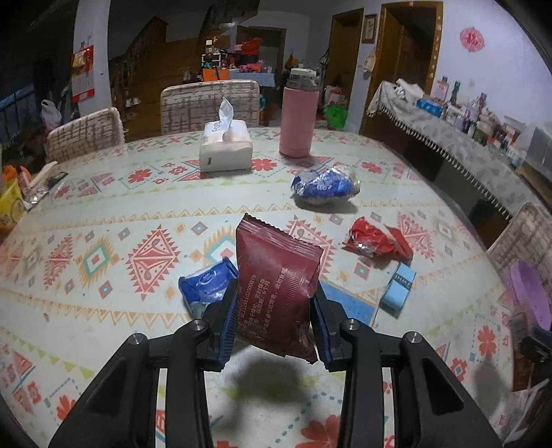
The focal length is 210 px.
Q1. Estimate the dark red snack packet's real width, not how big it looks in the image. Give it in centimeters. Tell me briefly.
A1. The dark red snack packet measures 3.8 cm across.

